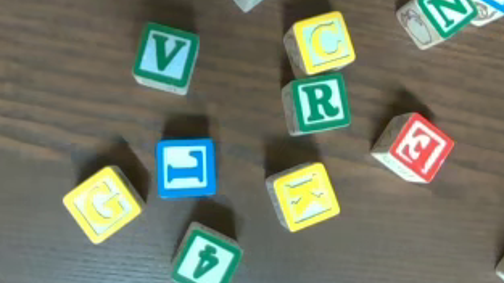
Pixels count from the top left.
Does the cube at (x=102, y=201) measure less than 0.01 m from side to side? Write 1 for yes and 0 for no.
0
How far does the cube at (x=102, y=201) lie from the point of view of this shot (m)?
Estimated at 0.271 m.
